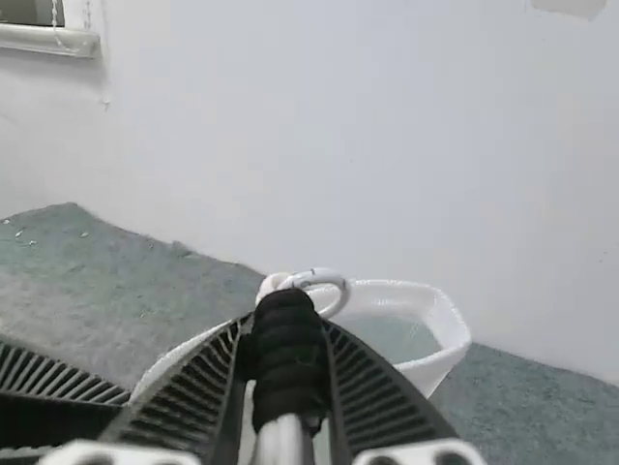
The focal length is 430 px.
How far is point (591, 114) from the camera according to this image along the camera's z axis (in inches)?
17.91

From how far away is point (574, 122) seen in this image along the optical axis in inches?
18.25

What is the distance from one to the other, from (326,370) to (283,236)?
0.564 meters

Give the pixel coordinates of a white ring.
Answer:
[314,288]

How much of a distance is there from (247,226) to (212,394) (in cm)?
60.5

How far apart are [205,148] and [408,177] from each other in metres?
0.313

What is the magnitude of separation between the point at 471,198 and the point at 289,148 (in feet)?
0.819

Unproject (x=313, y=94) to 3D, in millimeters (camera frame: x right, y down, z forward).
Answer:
(-5, -179, 563)

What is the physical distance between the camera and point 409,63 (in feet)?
1.641

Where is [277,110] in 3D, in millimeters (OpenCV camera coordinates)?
(-55, -166, 592)

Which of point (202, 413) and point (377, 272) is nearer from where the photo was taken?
point (202, 413)

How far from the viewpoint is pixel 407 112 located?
522 mm

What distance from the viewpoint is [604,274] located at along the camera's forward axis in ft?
1.668

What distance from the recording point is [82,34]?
26.59 inches

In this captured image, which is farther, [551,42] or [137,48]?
[137,48]

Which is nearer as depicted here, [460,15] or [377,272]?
[460,15]

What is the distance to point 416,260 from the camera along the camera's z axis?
1.938 ft

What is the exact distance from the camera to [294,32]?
543mm

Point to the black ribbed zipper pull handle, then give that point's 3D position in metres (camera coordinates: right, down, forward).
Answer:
(285, 343), at (-0.008, 0.029, 0.114)
